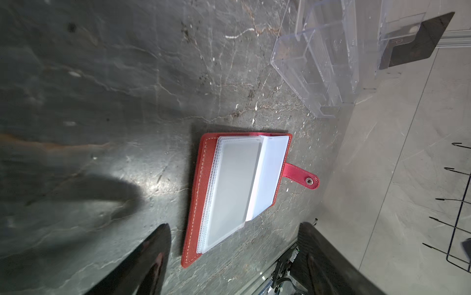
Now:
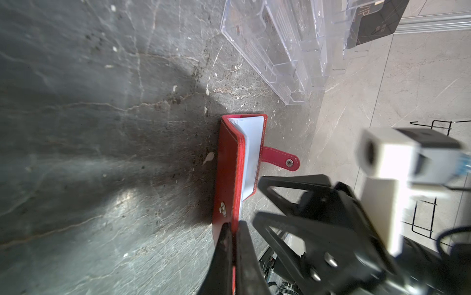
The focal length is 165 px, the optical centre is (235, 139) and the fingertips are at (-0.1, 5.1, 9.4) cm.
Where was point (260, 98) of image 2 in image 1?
[293, 111]
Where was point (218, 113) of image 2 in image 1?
[261, 124]
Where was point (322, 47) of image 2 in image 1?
[354, 70]
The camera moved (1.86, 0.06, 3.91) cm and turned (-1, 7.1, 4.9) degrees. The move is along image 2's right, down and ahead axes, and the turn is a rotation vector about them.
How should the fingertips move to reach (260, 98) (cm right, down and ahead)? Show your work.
In image 1: (293, 111)
Lens distortion: small
Without the rotation = (293, 111) rotated by (1, -7.1, -4.9) degrees = (268, 105)
Disparity in x = 268 - 260 = 8 px, too small to triangulate
Depth by eye: about 20.0 cm
Right of the camera: about 3.1 cm
Down from the camera: about -4.7 cm
Offset = (right, down, depth) - fingertips = (3.1, -4.7, 20.0) - (-0.1, 5.1, 9.4) = (3.2, -9.8, 10.6) cm
Is that point where the fingertips would close? no
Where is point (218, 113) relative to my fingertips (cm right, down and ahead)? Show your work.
In image 1: (261, 124)
Lens distortion: small
Without the rotation = (261, 124) rotated by (1, -7.1, -4.9) degrees = (239, 120)
Disparity in x = 239 - 218 = 21 px
Pixels from centre = 239 - 235 = 4 px
Depth = (focal length * move right - pixels from centre * move ahead) / disparity = (165 * 1.86 - 4 * 3.91) / 21 = (306.9 - 15.64) / 21 = 291.26 / 21 = 13.9 cm
Right of the camera = (x - centre x) * depth / focal length = (218 - 235) * 13.9 / 165 = -1.4 cm
Down from the camera = (y - centre y) * depth / focal length = (113 - 139) * 13.9 / 165 = -2.2 cm
Offset = (right, down, depth) - fingertips = (-1.4, -2.2, 13.9) - (-0.1, 5.1, 9.4) = (-1.3, -7.3, 4.5) cm
Is that point where the fingertips would close? no
